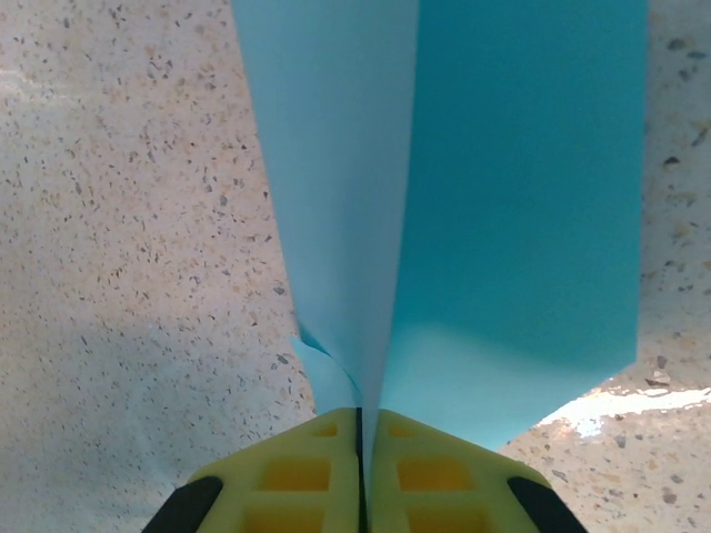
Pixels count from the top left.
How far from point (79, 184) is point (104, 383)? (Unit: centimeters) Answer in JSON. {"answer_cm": 10.8}
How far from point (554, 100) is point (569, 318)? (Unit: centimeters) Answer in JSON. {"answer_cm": 4.7}
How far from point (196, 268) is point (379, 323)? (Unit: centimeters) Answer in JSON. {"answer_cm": 7.7}
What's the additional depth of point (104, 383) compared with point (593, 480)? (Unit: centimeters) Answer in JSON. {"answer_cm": 11.8}
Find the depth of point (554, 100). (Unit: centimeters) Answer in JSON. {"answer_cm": 8.6}
